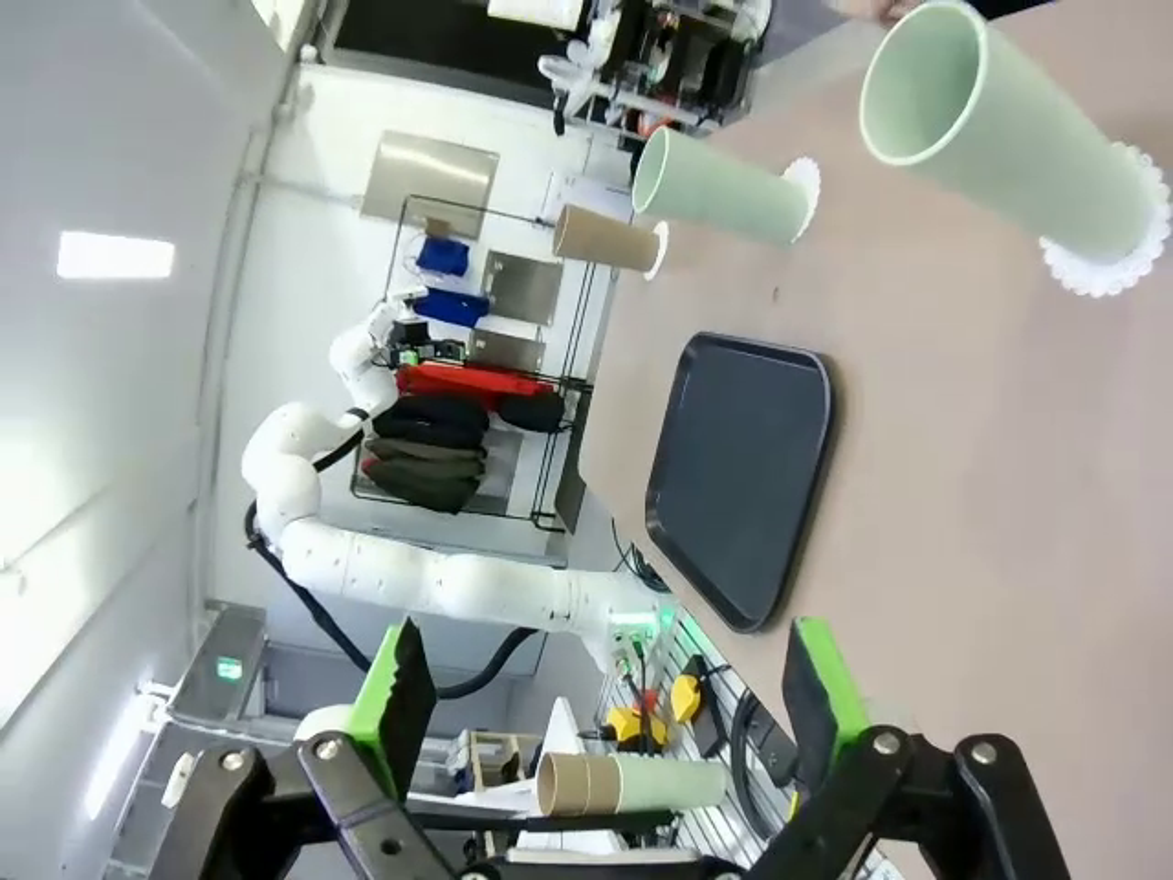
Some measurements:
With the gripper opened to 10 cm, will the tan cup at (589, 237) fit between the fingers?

Yes

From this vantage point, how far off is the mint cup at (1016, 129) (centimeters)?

Around 20 cm.

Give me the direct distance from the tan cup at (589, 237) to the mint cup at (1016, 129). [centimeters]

approx 80 cm

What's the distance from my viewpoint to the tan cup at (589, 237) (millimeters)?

Somewhere near 962 mm.

